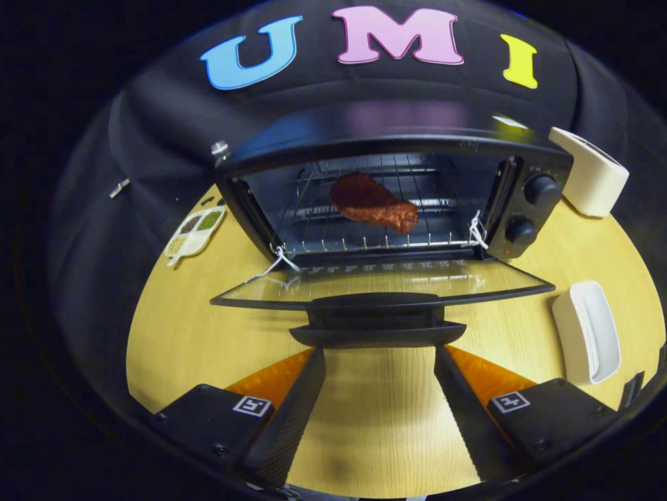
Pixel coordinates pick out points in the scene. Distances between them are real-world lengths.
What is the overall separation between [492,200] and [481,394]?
0.640ft

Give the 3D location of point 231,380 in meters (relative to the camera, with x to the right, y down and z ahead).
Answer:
(-0.145, 0.186, 0.228)

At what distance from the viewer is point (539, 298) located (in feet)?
0.641

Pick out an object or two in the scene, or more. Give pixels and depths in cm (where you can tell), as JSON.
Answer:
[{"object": "cream-white box-shaped appliance", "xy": [588, 177]}, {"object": "wooden table", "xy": [203, 334], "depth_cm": 28.8}, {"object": "white oblong dish", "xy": [588, 330]}, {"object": "black toaster oven", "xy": [523, 209], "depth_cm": 16.3}, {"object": "food", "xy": [374, 202]}]

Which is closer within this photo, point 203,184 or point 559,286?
point 559,286

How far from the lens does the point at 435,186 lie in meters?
0.332

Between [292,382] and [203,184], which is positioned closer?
[292,382]

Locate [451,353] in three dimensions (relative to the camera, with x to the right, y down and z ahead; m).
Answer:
(0.070, 0.073, 0.113)

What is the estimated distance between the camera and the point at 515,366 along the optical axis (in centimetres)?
15.4

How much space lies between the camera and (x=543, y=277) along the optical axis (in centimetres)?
21.1

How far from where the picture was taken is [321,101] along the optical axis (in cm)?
52.0

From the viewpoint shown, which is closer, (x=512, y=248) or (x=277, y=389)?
(x=277, y=389)

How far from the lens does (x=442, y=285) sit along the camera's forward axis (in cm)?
25.1

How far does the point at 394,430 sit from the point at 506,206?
28.2 centimetres

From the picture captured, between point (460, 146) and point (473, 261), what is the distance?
0.190 m

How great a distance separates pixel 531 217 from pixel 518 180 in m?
0.060

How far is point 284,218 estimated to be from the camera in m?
0.294

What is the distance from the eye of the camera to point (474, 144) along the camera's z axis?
0.128 meters
